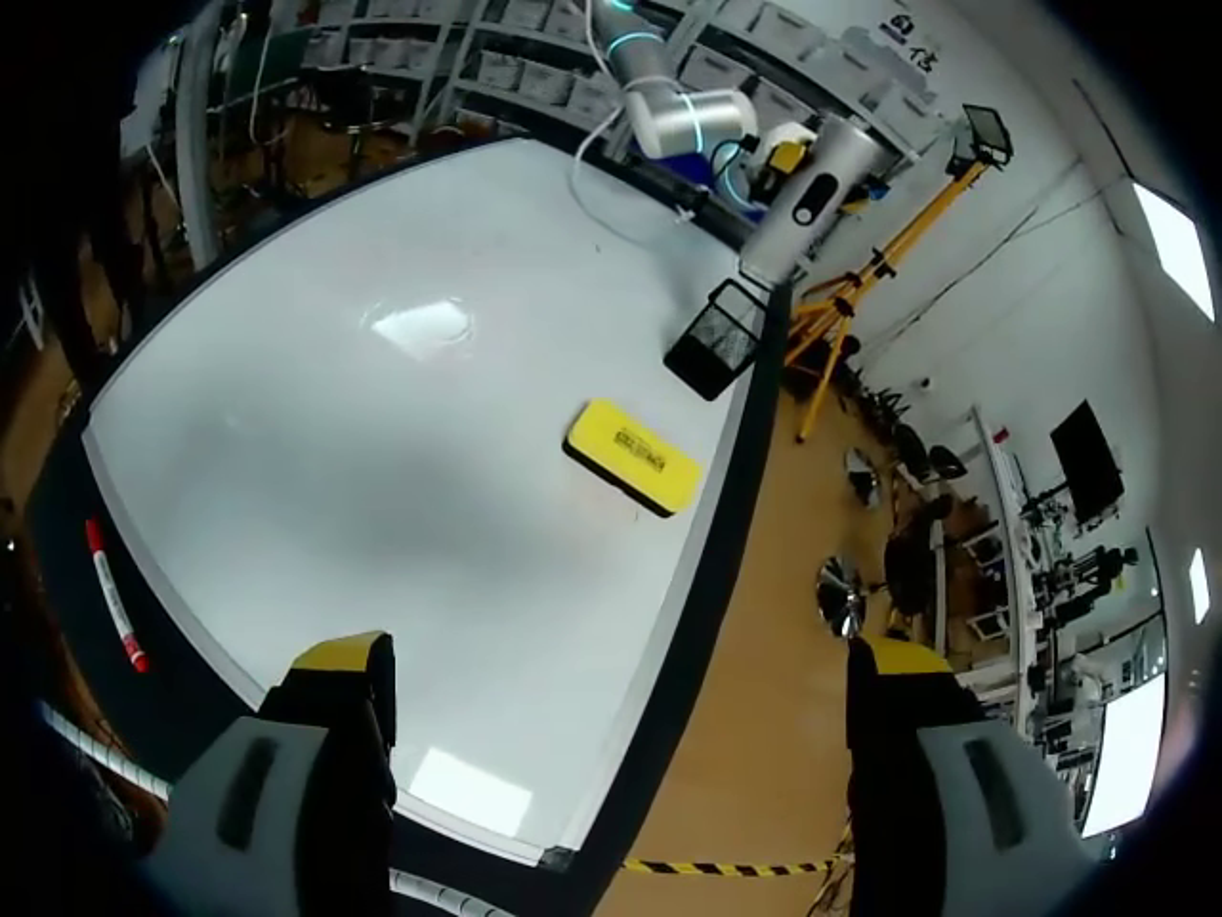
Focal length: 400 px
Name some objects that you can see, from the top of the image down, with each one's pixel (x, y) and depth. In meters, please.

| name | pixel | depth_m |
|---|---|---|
| yellow tripod | [829, 306] | 1.640 |
| black mesh pen holder | [720, 344] | 0.377 |
| yellow whiteboard eraser | [608, 442] | 0.313 |

